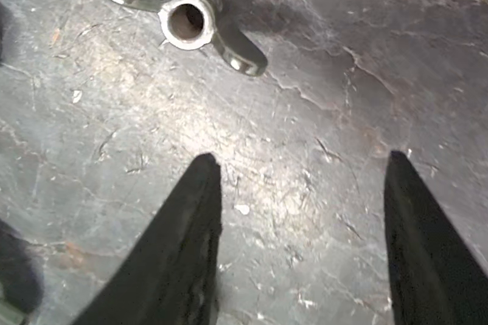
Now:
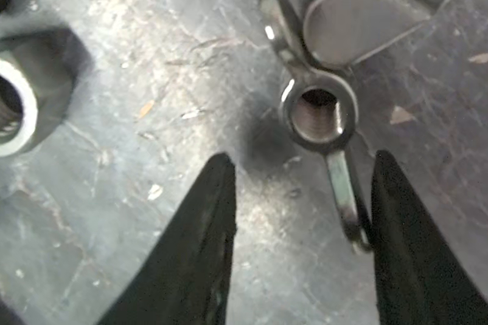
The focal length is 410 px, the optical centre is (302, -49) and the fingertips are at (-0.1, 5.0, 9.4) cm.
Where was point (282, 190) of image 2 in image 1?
[164, 66]
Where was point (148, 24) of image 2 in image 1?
out of view
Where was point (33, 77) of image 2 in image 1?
out of view
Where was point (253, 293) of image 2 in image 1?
[165, 151]
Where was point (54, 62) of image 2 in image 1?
out of view
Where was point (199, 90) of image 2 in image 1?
[87, 11]
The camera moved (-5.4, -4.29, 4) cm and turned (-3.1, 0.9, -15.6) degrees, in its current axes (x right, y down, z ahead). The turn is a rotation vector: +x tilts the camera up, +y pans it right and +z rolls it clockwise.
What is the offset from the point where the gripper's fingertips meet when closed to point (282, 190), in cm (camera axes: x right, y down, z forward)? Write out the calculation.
Match in image 1: (164, 66)
Lens distortion: small
Without the rotation = (164, 66) rotated by (3.1, -0.9, 15.6) degrees = (136, 2)
Shift in y = 2 − 190 = -188 px
Pixels from centre = 2 − (-49) = 51 px
Depth = (focal length × move down − pixels from centre × move ahead) ÷ shift = (410 × (-4.29) − 51 × 4) ÷ (-188) = (-1758.9 − 204) ÷ (-188) = -1962.9 ÷ (-188) = 10.4 cm
Right of the camera ≈ -0.5 cm
Down from the camera ≈ 5.7 cm
From the fingertips = (right, down, depth) − fingertips = (-0.5, 5.7, 10.4) − (-0.1, 5.0, 9.4) = (-0.4, 0.7, 1.0) cm
Between the fingers? maybe
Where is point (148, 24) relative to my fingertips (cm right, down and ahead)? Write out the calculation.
Match in image 1: out of view, so can't triangulate
Depth ≈ 10.4 cm
Right of the camera ≈ -3.9 cm
Down from the camera ≈ 1.7 cm
From the fingertips = (right, down, depth) − fingertips = (-3.9, 1.7, 10.4) − (-0.1, 5.0, 9.4) = (-3.8, -3.3, 1.0) cm
Between the fingers? no
